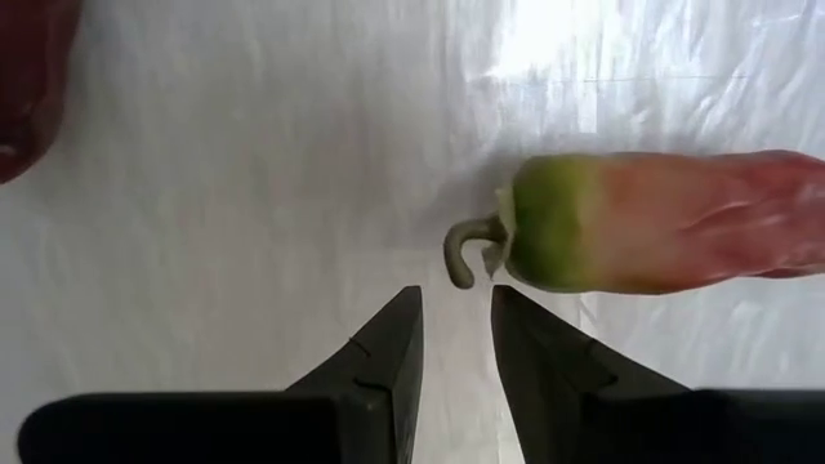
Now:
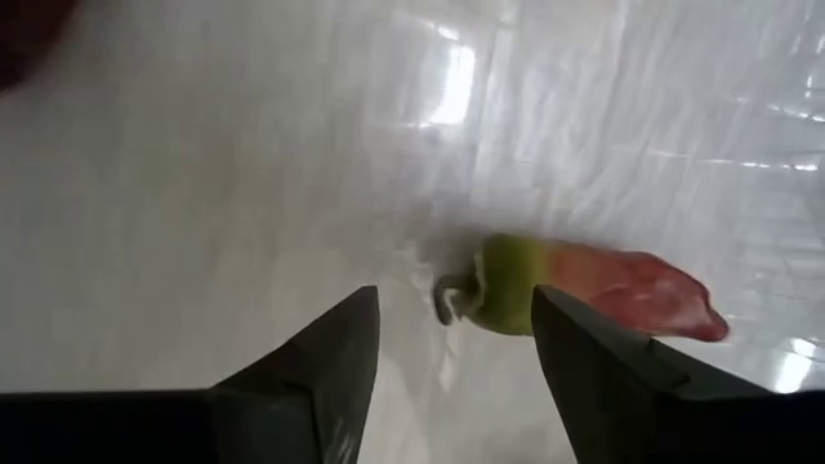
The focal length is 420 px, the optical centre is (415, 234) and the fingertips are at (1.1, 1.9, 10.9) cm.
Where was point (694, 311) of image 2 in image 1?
out of view
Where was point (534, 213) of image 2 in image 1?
[638, 142]
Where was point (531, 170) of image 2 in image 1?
[630, 89]
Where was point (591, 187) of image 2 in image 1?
[725, 88]
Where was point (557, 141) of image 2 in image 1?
[661, 35]
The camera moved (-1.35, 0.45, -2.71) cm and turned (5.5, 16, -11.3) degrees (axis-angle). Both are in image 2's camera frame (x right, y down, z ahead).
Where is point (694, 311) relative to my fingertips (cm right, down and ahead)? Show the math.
Match in image 1: out of view, so can't triangulate
Depth ~ 16.8 cm
Right of the camera = (x - centre x) * depth / focal length = (694 - 415) * 16.8 / 420 = 11.2 cm
Down from the camera = (y - centre y) * depth / focal length = (311 - 234) * 16.8 / 420 = 3.1 cm
Offset = (right, down, depth) - fingertips = (11.2, 3.1, 16.8) - (1.1, 1.9, 10.9) = (10.1, 1.2, 5.9) cm
Would closing now pinch that exact spot? no
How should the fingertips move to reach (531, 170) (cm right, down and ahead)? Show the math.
Match in image 1: (630, 89)
Lens distortion: small, but the shift is too small to rely on once the turn is undone
Depth ~ 16.4 cm
Right of the camera = (x - centre x) * depth / focal length = (531 - 415) * 16.4 / 420 = 4.5 cm
Down from the camera = (y - centre y) * depth / focal length = (170 - 234) * 16.4 / 420 = -2.5 cm
Offset = (right, down, depth) - fingertips = (4.5, -2.5, 16.4) - (1.1, 1.9, 10.9) = (3.4, -4.4, 5.5) cm
Would closing now pinch that exact spot? no
